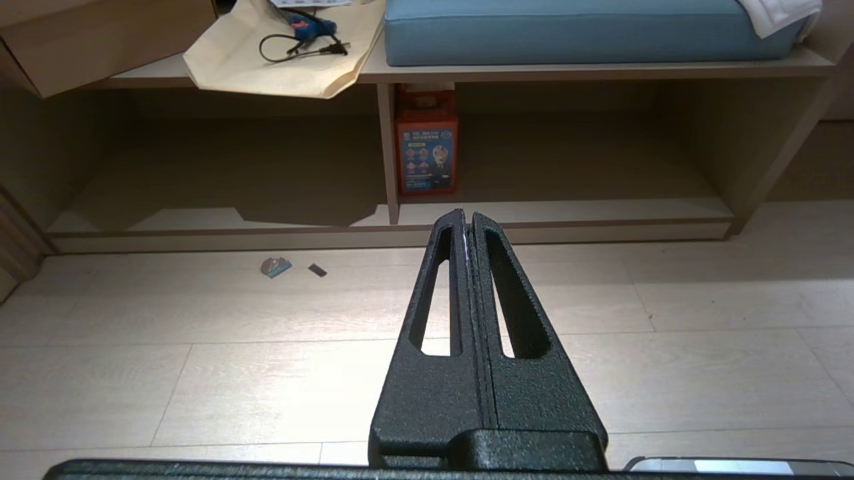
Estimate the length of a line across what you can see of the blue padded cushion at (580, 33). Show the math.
True size ~ 77.2 cm
Endpoints: (384, 33), (812, 33)
Apparent size = 812 - 384 = 428 px
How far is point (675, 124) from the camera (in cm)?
121.0
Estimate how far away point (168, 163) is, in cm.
115.0
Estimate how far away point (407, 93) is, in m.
1.007
